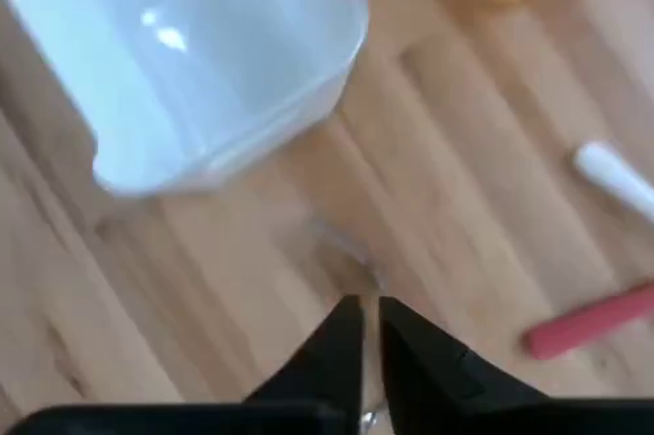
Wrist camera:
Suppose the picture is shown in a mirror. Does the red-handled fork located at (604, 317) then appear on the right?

no

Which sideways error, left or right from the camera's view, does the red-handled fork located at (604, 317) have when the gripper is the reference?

right

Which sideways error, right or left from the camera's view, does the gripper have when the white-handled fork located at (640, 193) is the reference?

left

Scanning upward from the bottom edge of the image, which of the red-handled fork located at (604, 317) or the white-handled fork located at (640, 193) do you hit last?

the white-handled fork

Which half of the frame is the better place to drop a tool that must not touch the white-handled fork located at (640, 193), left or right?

left

